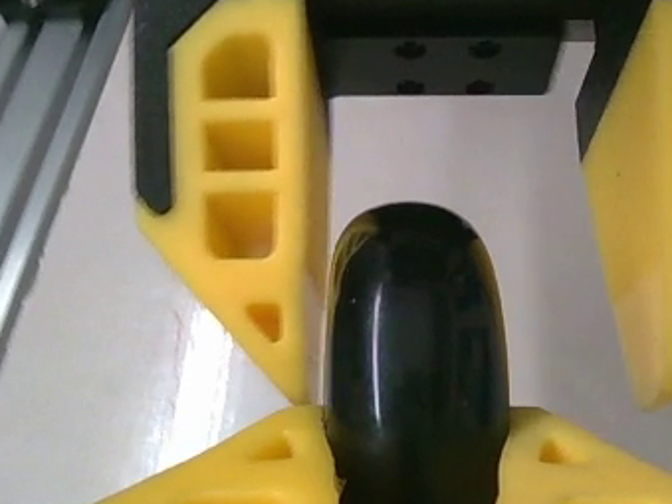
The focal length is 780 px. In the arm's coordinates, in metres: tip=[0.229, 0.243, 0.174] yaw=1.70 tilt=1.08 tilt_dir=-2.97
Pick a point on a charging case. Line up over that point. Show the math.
Charging case: at (415, 298)
Where the gripper would land: (421, 456)
Gap right in the picture ≈ 0.000 m
Gap up in the picture ≈ 0.011 m
Picture right, in the arm's axes = (cos(yaw), sin(yaw)) = (cos(1.70), sin(1.70)) = (-0.129, 0.992)
Picture up, in the arm's axes = (-sin(yaw), cos(yaw)) = (-0.992, -0.129)
Move = gap right * picture right + gap up * picture up = 0.000 * (-0.129, 0.992) + 0.011 * (-0.992, -0.129) = (-0.011, -0.001) m
Goal = tip + move = (0.229, 0.243) + (-0.011, -0.001) = (0.218, 0.242) m
Length of the move = sqrt((-0.011)^2 + (-0.001)^2) = 0.011 m
Lined up already (within 0.02 m)? 0.011 < 0.02, so yes
